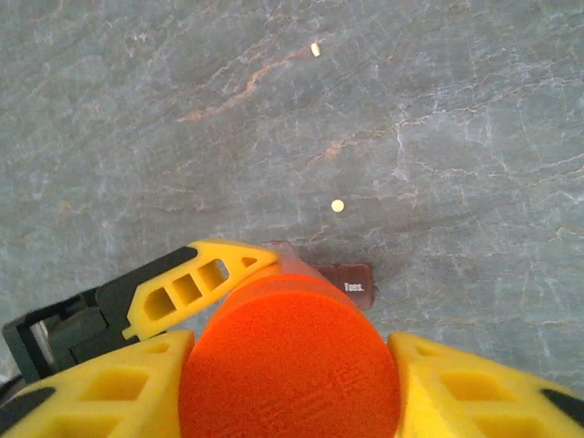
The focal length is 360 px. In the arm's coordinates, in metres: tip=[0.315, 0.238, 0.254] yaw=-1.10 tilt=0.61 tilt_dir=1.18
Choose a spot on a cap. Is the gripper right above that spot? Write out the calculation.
Cap: at (290, 366)
Spot straight below the gripper: (297, 350)
Gap right in the image ≈ 0.004 m
Gap up in the image ≈ 0.002 m
Image right, in the arm's axes = (cos(yaw), sin(yaw)) = (cos(-1.10), sin(-1.10)) = (0.454, -0.891)
Image up, in the arm's axes = (-sin(yaw), cos(yaw)) = (0.891, 0.454)
Move = gap right × image right + gap up × image up = 0.004 × (0.454, -0.891) + 0.002 × (0.891, 0.454) = (0.004, -0.003) m
Target = tip + move = (0.315, 0.238) + (0.004, -0.003) = (0.319, 0.235) m
Length of the move = √(0.004² + (-0.003)²) = 0.005 m
Lined up (within 0.02 m)? 0.005 < 0.02, so yes
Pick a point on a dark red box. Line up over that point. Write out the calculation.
Dark red box: at (351, 276)
Spot straight below the gripper: (297, 350)
Gap right in the image ≈ -0.045 m (measured parallel to the ground, though from here the point appears right of the landing spot)
Gap up in the image ≈ -0.018 m (measured parallel to the ground, though from here the point appears above the landing spot)
Image right, in the arm's axes = (cos(yaw), sin(yaw)) = (cos(-1.10), sin(-1.10)) = (0.454, -0.891)
Image up, in the arm's axes = (-sin(yaw), cos(yaw)) = (0.891, 0.454)
Move = gap right × image right + gap up × image up = -0.045 × (0.454, -0.891) + (-0.018) × (0.891, 0.454) = (-0.036, 0.032) m
Target = tip + move = (0.315, 0.238) + (-0.036, 0.032) = (0.279, 0.270) m
Length of the move = √((-0.036)² + 0.032²) = 0.048 m
Lined up before the move (within 0.02 m)? 0.048 ≥ 0.02, so no
